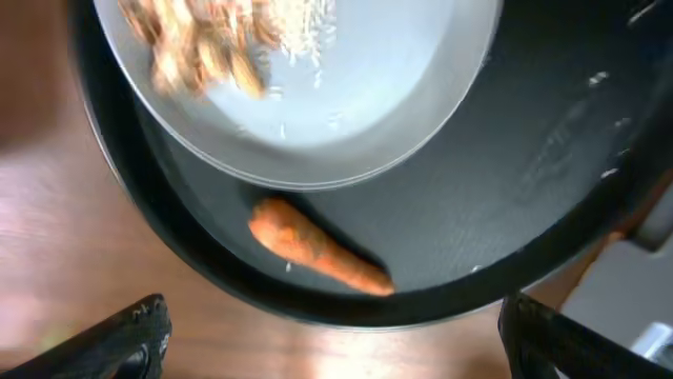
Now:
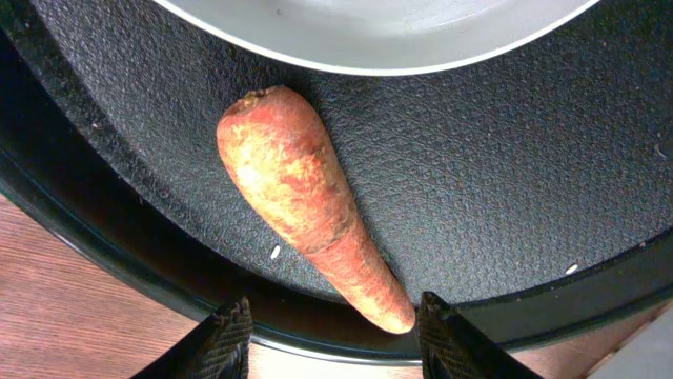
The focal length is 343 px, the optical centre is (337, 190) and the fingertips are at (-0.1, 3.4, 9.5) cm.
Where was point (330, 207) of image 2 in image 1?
[306, 246]
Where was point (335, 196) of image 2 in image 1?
[307, 241]
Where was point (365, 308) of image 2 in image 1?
[353, 285]
